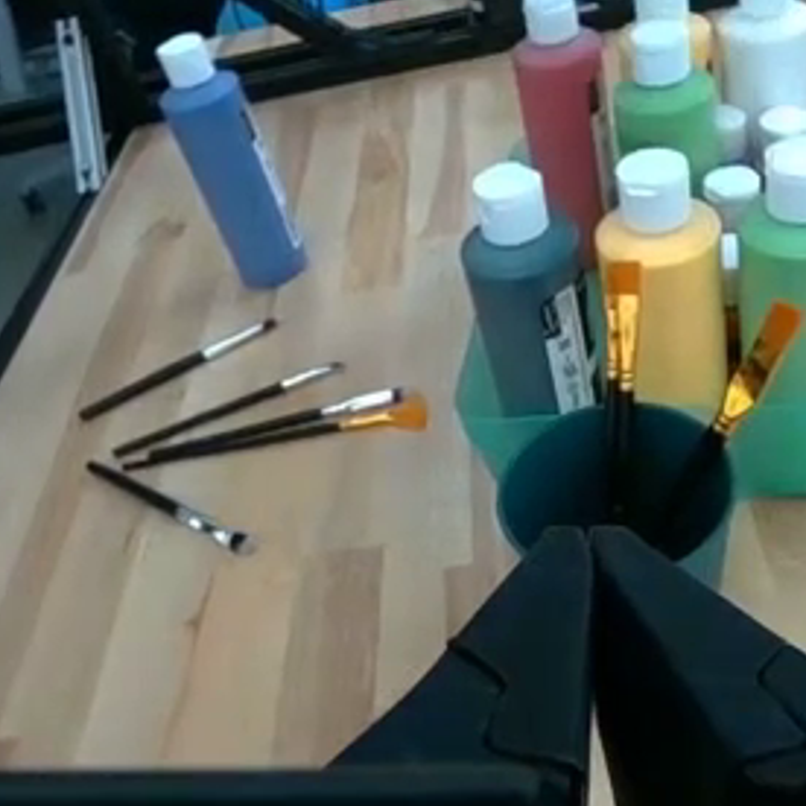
Q: I'm curious how long the blue bottle at (205, 103) is. Reply in plain English.
A: At full length, the blue bottle at (205, 103) measures close to 165 mm.
Q: Any idea how far the yellow bottle at (658, 232) is from the green bottle at (667, 97)? Reply in plain English.
A: The estimated distance from the green bottle at (667, 97) to the yellow bottle at (658, 232) is 120 mm.
Q: the blue bottle at (205, 103) how wide
Reply in plain English.
A: The blue bottle at (205, 103) is approximately 45 mm in width.
